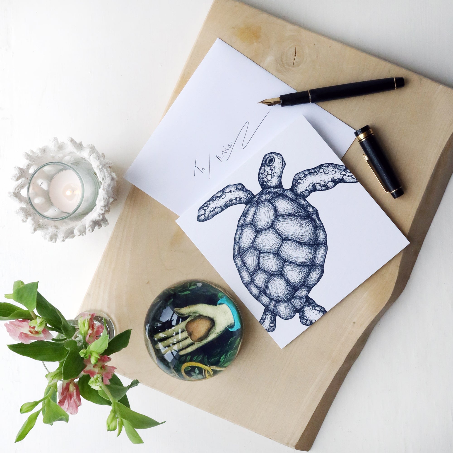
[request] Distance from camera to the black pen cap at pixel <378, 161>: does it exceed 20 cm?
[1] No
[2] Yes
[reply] [2]
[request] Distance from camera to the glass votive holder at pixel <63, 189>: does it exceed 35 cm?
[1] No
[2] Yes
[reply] [2]
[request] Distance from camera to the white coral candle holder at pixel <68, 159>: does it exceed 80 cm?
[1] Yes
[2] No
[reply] [2]
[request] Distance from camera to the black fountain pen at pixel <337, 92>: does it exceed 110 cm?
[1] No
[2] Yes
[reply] [1]
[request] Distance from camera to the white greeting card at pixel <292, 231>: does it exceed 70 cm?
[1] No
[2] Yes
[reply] [1]
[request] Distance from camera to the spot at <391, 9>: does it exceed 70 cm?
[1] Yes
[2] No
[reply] [2]
